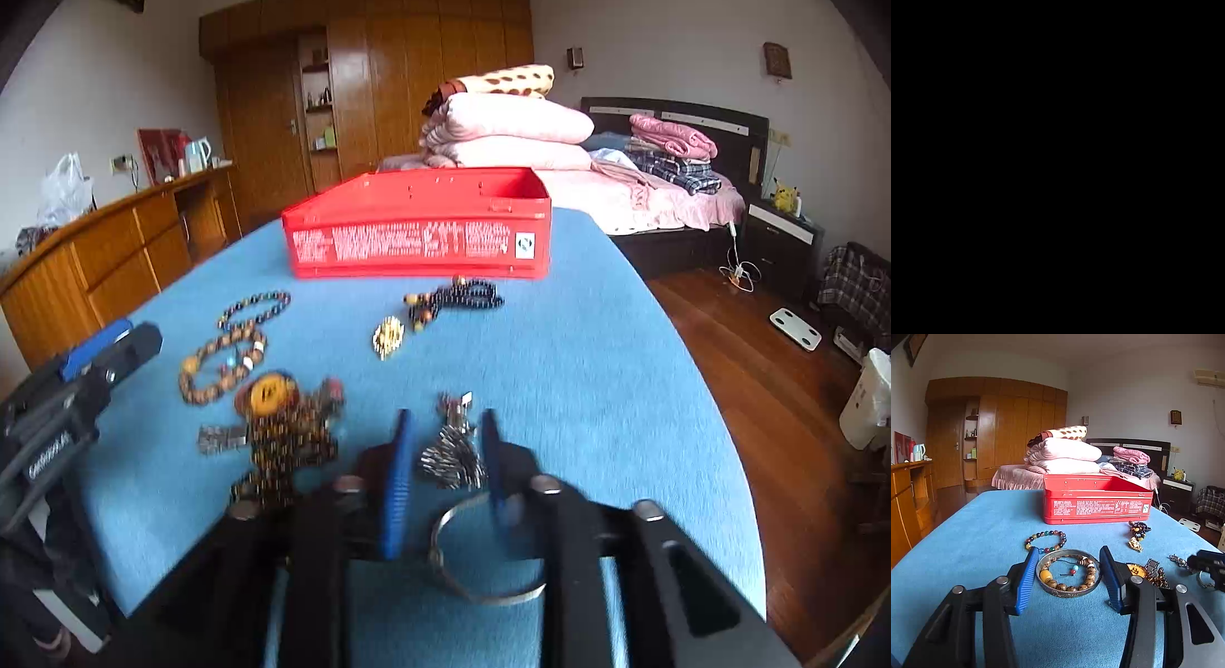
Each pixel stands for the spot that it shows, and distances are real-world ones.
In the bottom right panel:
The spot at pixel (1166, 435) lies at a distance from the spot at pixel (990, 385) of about 3.67m.
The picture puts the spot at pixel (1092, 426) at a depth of 3.28m.
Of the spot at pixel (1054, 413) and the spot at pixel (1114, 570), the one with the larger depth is the spot at pixel (1054, 413).
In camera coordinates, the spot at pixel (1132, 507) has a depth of 0.32m.
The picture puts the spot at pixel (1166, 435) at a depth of 1.99m.
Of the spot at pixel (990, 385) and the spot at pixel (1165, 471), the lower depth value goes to the spot at pixel (1165, 471).
